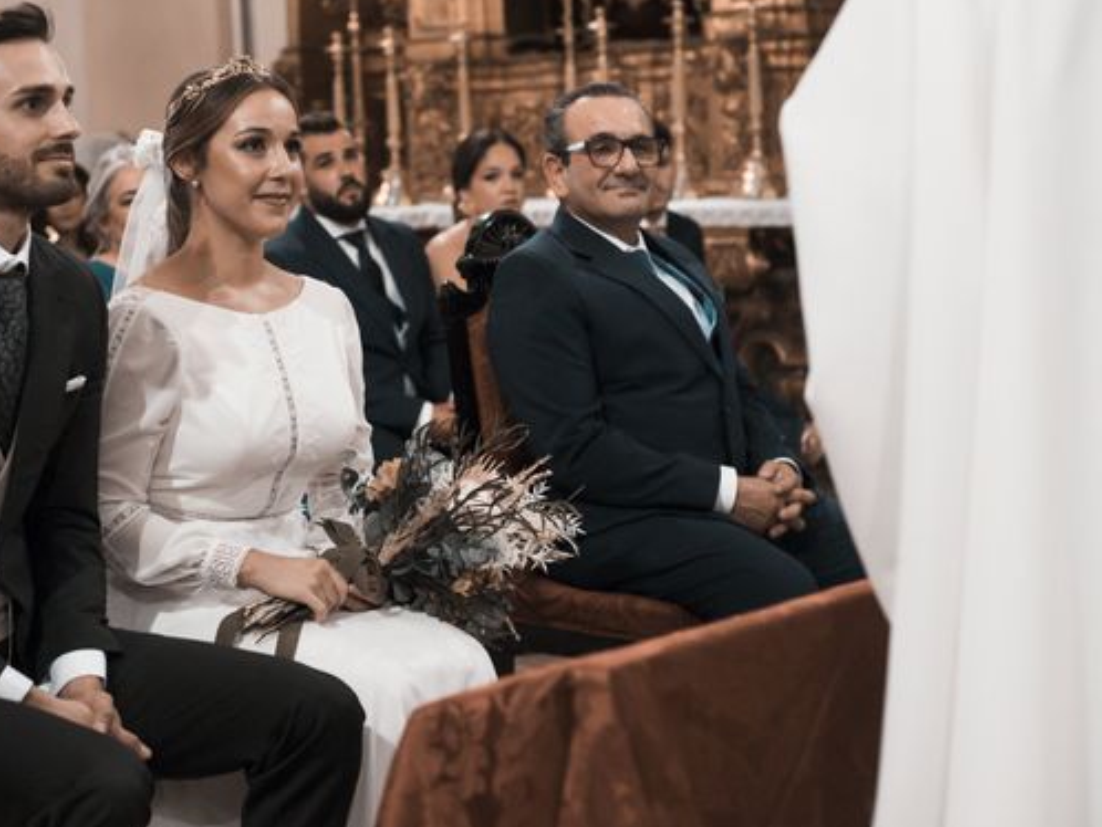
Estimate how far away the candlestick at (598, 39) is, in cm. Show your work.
Opposite edges: (597, 6), (601, 82)
Actual size ~ 37.0 cm
Size in pixels = sqrt((601 - 597)**2 + (82 - 6)**2) = 76 px
Focal length ~ 2070 px
Distance from the camera = focal length * actual size / size in pixels = 2070 * 37.0 / 76 = 1007.8 cm
